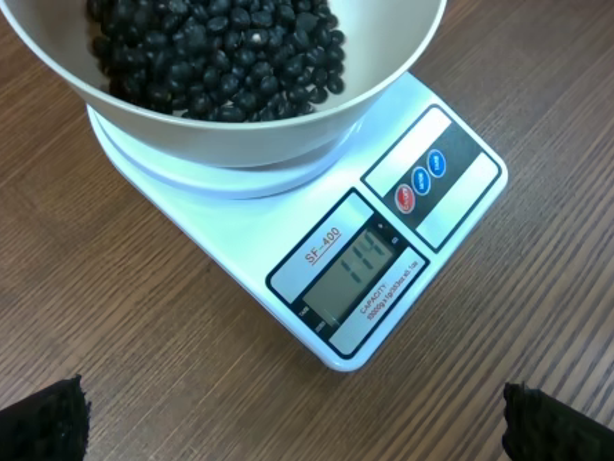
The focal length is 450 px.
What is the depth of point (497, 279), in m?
0.252
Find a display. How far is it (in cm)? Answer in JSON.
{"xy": [358, 267], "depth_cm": 22.2}
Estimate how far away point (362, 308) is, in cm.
21.9
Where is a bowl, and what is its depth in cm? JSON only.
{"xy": [389, 26], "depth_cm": 20.5}
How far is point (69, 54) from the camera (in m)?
0.185
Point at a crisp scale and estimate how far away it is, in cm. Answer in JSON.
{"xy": [334, 228], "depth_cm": 22.3}
